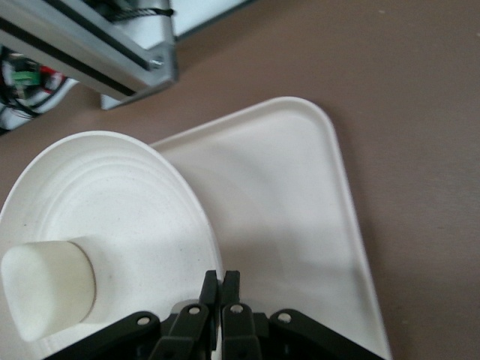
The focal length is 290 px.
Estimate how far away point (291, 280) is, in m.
0.185
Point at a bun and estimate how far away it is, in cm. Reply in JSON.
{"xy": [49, 288], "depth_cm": 16.1}
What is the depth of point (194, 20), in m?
0.255
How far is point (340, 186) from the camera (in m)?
0.178
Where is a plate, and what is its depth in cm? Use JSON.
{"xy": [113, 188], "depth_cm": 18.2}
